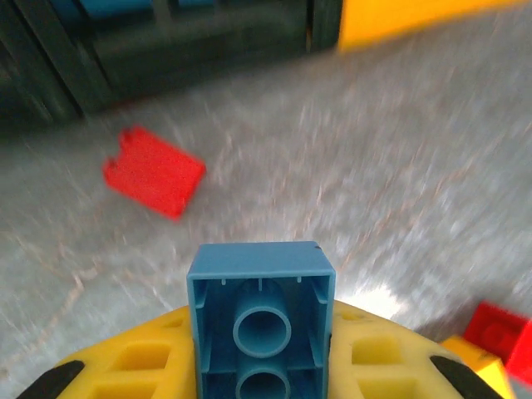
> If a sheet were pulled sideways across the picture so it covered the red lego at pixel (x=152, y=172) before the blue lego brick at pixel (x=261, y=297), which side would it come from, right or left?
left
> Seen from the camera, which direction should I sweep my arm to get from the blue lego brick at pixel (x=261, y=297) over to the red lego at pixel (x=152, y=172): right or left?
left
